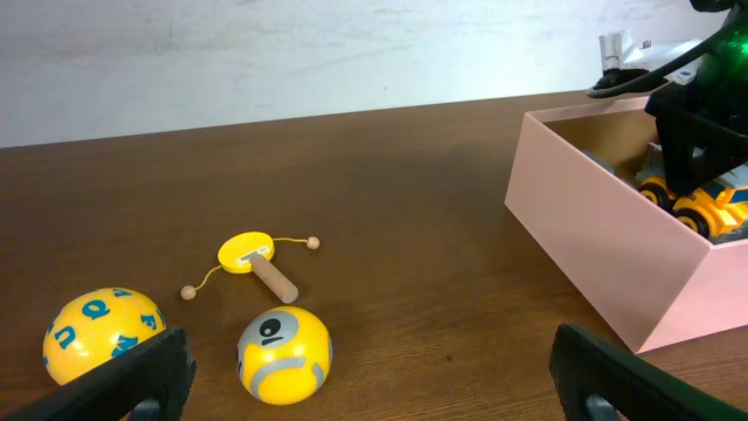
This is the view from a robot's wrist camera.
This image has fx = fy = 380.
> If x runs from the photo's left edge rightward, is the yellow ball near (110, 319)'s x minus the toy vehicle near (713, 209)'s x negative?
Yes
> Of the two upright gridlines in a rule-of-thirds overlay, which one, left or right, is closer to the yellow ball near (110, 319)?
Left
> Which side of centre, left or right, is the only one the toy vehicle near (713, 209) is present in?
Right
